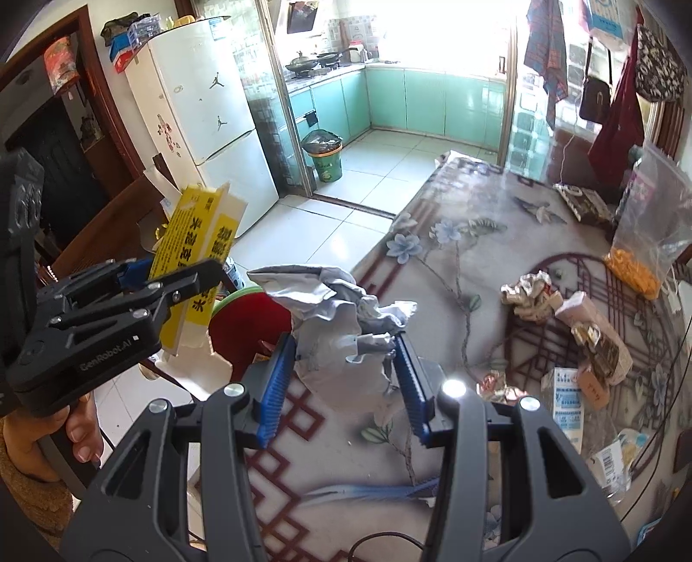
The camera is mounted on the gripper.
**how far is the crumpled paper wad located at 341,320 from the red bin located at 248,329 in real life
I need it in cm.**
51.8

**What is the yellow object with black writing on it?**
A piece of printed packaging

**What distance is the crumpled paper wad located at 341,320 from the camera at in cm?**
11.3

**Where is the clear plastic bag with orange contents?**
It is on the table, near its far right side.

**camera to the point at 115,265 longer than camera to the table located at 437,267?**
No.

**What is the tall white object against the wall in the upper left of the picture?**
It is a refrigerator.

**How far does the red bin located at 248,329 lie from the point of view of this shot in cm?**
57.0

